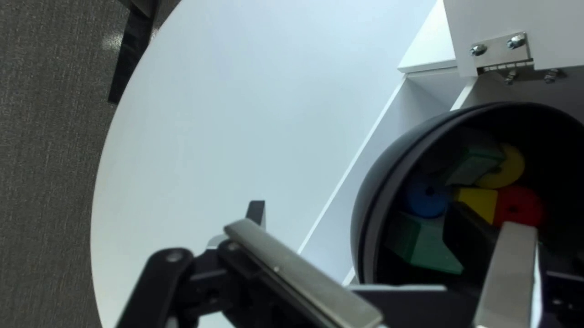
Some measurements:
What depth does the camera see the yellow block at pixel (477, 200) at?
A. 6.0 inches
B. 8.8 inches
B
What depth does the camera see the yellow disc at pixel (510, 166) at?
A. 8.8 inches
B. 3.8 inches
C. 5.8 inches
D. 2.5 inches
A
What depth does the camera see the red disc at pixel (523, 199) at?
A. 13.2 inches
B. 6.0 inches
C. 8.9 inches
C
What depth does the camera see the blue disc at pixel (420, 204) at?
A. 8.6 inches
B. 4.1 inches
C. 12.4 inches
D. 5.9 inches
A
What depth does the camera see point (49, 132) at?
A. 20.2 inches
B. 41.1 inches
B
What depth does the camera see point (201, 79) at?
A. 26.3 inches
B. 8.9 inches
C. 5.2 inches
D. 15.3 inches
D
